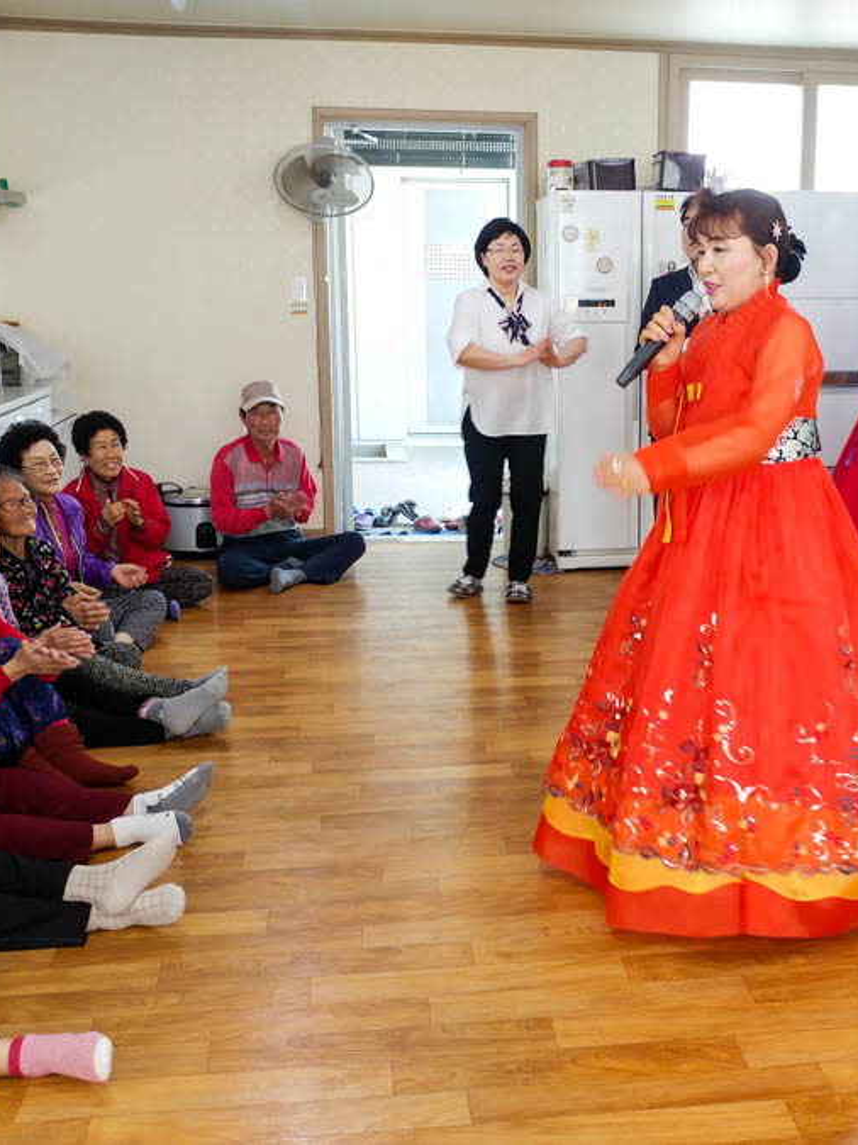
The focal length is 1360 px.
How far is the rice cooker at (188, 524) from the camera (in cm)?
609.4
